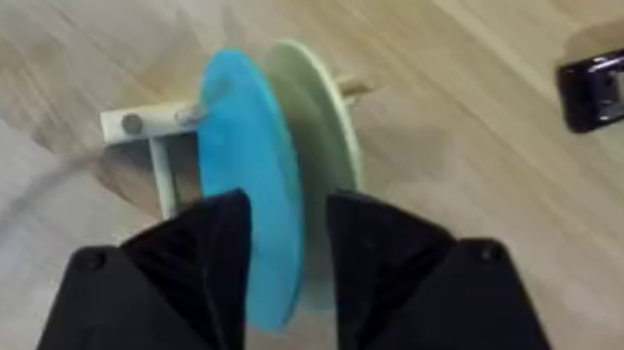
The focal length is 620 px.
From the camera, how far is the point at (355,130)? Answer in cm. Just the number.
33.5
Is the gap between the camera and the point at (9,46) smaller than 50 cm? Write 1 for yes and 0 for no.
1
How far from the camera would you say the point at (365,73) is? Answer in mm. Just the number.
334
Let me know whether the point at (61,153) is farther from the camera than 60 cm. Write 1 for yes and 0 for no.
0
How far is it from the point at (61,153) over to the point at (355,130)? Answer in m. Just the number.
0.151
